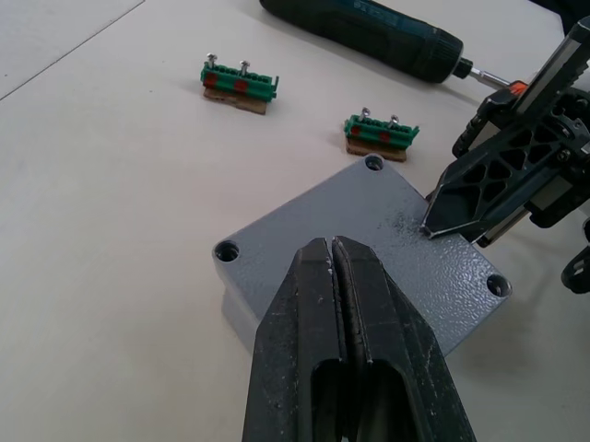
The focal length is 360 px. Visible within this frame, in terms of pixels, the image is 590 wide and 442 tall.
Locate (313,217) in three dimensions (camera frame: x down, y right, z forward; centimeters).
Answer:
(-0.1, 0.7, 12.9)

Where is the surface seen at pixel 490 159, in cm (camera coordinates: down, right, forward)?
(-2.3, 7.5, 13.7)

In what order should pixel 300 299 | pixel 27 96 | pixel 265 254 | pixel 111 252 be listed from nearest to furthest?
1. pixel 300 299
2. pixel 265 254
3. pixel 111 252
4. pixel 27 96

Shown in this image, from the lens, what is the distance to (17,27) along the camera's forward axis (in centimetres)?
21.7

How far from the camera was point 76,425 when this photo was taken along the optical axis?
4.64 inches

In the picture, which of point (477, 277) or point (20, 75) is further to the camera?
point (20, 75)

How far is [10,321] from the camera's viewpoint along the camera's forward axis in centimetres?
13.0

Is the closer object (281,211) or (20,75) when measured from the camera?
(281,211)

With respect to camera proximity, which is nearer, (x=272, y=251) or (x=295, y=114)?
(x=272, y=251)

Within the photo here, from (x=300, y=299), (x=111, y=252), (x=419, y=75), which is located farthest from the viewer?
(x=419, y=75)

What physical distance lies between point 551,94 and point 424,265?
8.2 cm

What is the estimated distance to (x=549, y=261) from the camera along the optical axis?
8.12 inches

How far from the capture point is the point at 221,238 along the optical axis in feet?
0.552

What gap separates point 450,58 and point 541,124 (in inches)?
6.40

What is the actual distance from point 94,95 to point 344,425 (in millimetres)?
215

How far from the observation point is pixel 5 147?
0.171 metres

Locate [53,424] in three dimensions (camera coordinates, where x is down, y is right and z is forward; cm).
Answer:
(6.7, -7.9, 11.7)

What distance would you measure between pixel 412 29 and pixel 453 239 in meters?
0.209

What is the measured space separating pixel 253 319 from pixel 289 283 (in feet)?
0.144

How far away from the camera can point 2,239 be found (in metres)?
0.146

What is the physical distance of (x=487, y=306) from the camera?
116mm

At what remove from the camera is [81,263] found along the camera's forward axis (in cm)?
14.8

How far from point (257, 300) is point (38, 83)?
0.608ft
